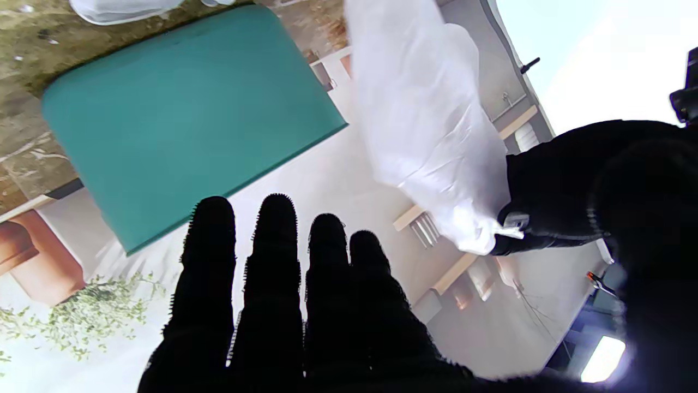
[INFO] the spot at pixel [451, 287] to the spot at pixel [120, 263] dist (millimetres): 795
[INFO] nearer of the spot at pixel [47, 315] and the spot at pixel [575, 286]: spot at pixel [47, 315]
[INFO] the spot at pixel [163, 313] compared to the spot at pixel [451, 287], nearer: spot at pixel [163, 313]
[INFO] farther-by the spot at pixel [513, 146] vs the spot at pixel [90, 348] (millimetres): 472
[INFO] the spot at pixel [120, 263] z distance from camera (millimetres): 544
